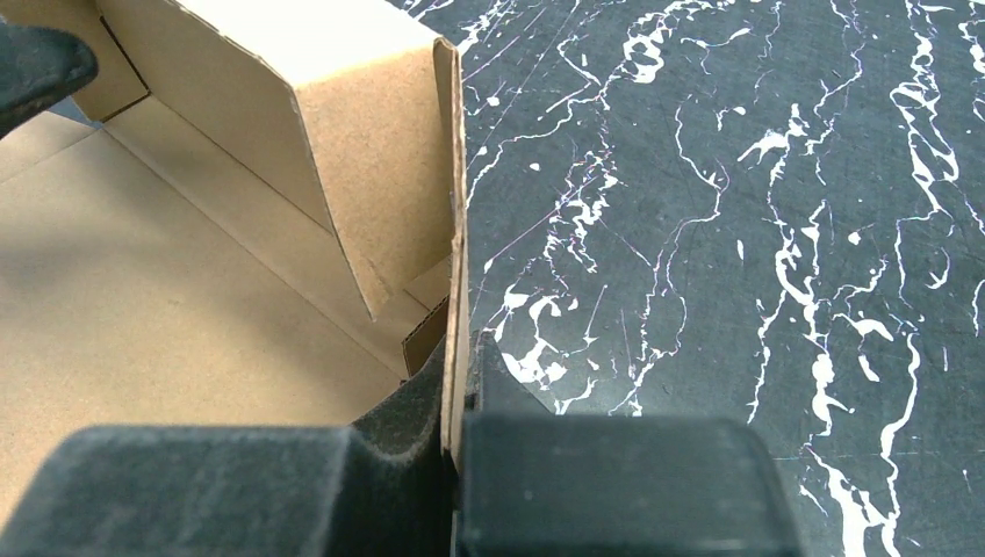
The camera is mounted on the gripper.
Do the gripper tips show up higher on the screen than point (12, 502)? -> Yes.
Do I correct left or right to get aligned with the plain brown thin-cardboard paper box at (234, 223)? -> To grasp the plain brown thin-cardboard paper box at (234, 223), the jaws have to slide left.
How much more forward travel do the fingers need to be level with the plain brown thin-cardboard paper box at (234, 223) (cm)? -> The forward distance from the fingertips along the tool axis to the plain brown thin-cardboard paper box at (234, 223) is 7.4 cm.
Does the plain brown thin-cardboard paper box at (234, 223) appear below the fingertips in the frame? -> No.
